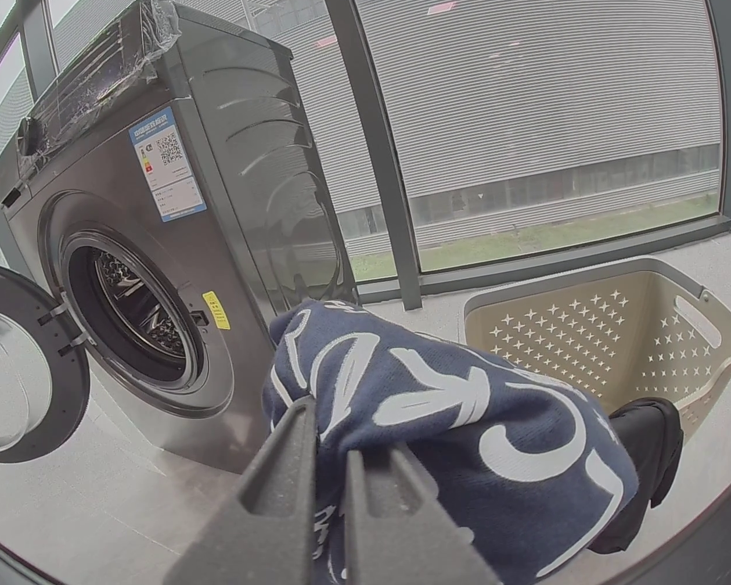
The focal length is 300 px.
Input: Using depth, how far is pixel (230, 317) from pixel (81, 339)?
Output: 45.5 centimetres
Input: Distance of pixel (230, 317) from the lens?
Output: 34.0 centimetres
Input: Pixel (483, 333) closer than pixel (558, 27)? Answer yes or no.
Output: yes
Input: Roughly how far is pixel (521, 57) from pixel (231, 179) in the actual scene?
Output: 96.0 centimetres
